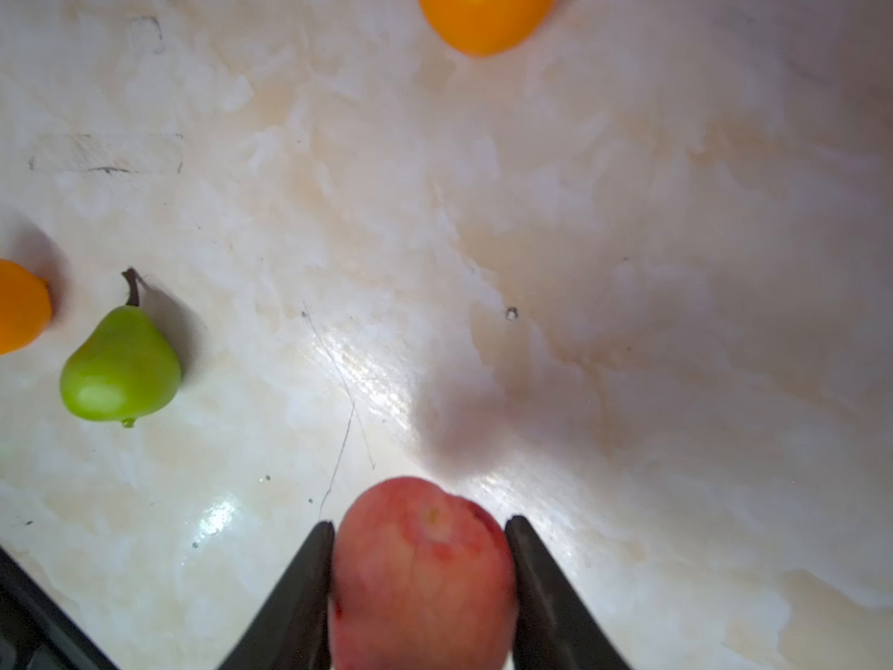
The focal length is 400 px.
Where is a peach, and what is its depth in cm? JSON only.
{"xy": [423, 591], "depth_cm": 7.1}
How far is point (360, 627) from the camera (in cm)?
7.1
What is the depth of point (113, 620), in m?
0.180
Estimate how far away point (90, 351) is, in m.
0.125
